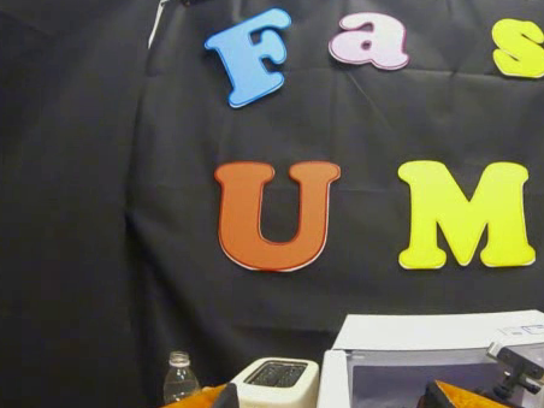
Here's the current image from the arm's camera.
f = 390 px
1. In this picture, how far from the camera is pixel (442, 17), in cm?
97.8 cm
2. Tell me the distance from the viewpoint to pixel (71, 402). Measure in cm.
73.1 cm
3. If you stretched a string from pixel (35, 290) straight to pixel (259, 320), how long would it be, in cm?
55.3 cm
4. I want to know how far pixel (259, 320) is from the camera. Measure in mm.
913 mm
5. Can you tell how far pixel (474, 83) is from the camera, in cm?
91.6 cm
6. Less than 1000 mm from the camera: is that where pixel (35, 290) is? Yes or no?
Yes
